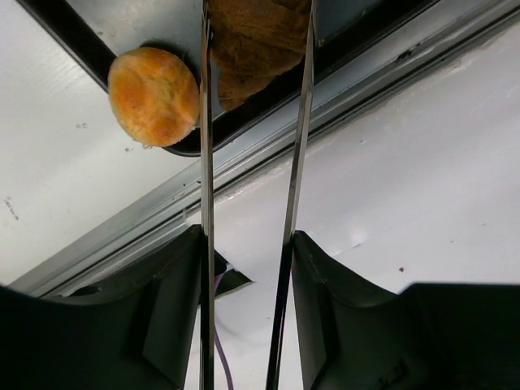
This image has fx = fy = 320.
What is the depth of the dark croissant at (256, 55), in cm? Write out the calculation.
Real span ≈ 5.6 cm
Edges: (213, 55), (303, 55)
Span in pixels = 303 − 213 = 90 px
Distance = focal length × real span ÷ span in pixels = 320 × 5.6 ÷ 90 = 19.9 cm
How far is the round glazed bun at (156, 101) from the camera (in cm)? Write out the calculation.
Real span ≈ 6.5 cm
Edges: (131, 51), (177, 141)
Span in pixels = √((177 − 131)² + (141 − 51)²) = 101 px
Distance = focal length × real span ÷ span in pixels = 320 × 6.5 ÷ 101 = 20.6 cm
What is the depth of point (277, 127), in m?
0.273
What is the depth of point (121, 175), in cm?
29.5
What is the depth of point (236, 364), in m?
0.506
